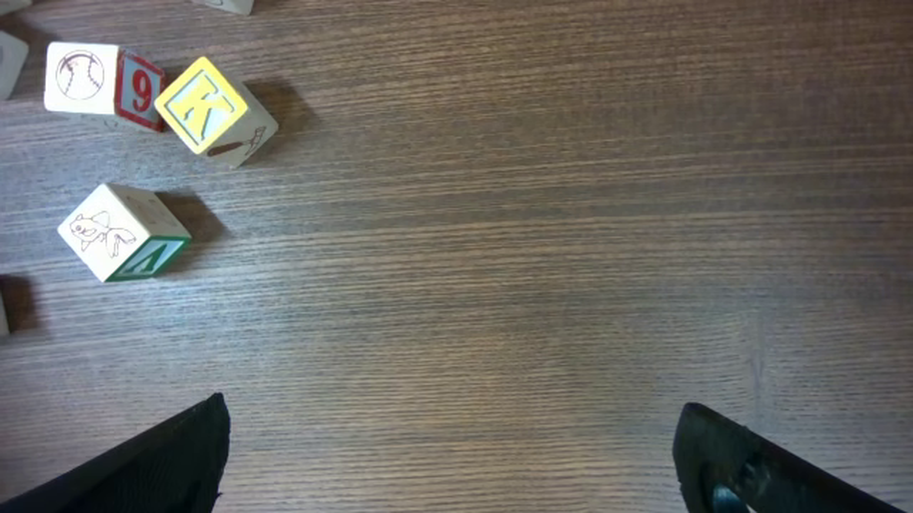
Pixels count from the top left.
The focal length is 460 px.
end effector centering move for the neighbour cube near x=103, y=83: 14.6 cm to the left / 5.7 cm up
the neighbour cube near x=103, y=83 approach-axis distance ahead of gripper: 13.0 cm
